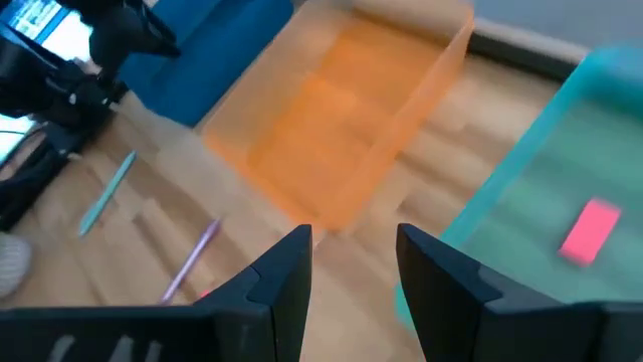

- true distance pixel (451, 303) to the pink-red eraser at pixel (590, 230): 10.1 inches.
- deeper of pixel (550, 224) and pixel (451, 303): Pixel (550, 224).
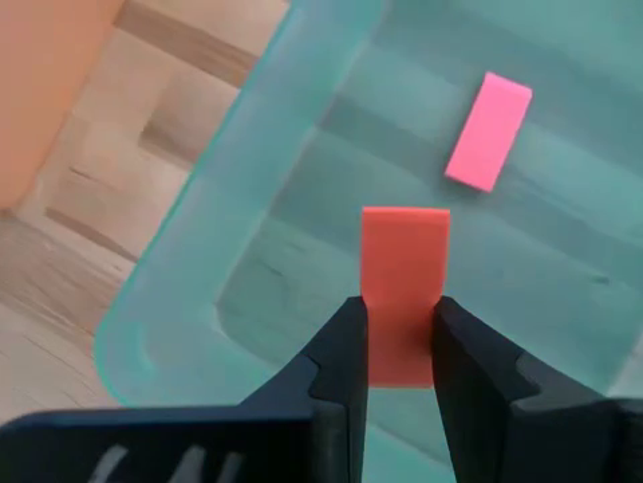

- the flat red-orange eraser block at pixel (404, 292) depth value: 3.9 inches.
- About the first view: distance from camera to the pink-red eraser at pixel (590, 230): 10.0 inches.
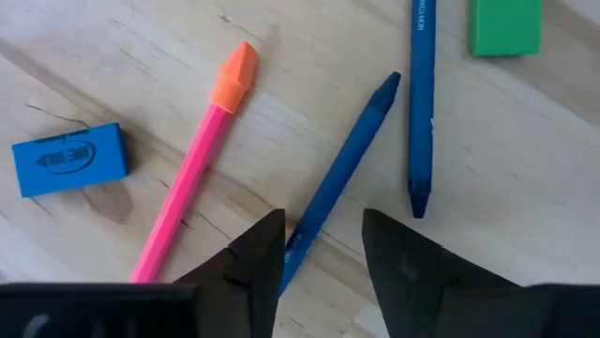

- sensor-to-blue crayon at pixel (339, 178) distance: 3.7 inches.
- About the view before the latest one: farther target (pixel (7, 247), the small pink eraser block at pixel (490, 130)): Pixel (7, 247).
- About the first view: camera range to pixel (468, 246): 11.3 inches.
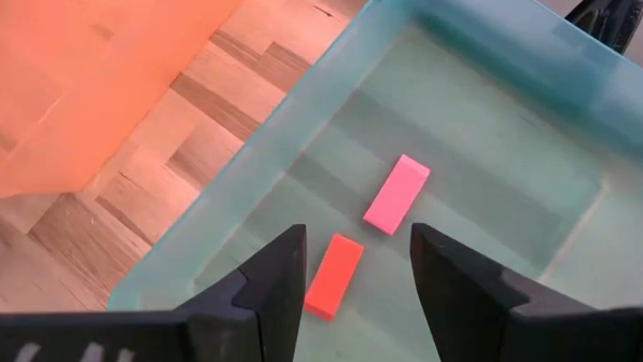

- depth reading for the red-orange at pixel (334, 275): 8.3 inches.
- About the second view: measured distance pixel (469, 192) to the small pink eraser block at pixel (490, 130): 1.1 inches.
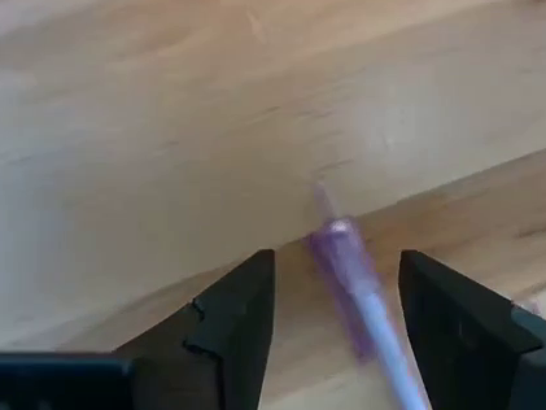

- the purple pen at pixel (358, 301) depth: 4.9 inches.
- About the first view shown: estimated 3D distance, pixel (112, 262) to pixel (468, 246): 17.6 inches.
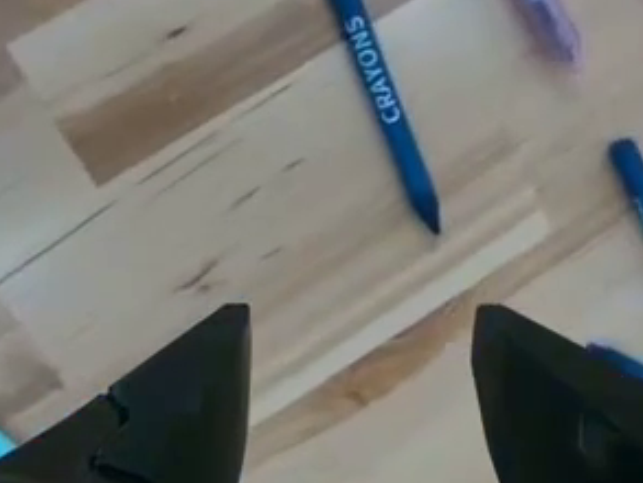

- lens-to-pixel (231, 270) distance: 8.4 inches.
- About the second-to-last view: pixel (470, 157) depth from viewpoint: 4.6 inches.
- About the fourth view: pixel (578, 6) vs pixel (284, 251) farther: Pixel (578, 6).
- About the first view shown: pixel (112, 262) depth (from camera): 17.3 inches.
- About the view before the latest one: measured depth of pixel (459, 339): 2.9 inches.
